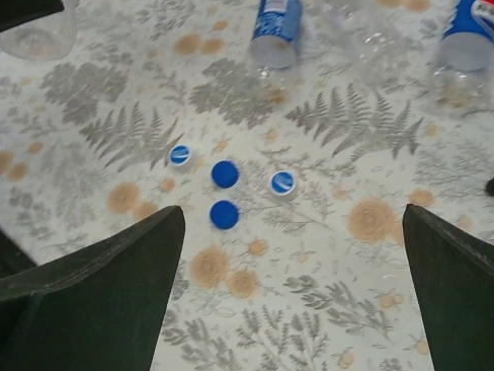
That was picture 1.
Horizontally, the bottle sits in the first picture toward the right.
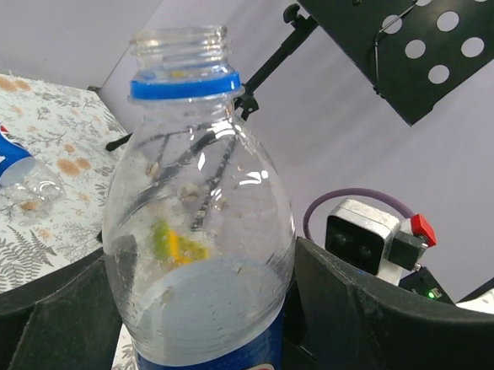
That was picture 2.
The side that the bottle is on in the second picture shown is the left.
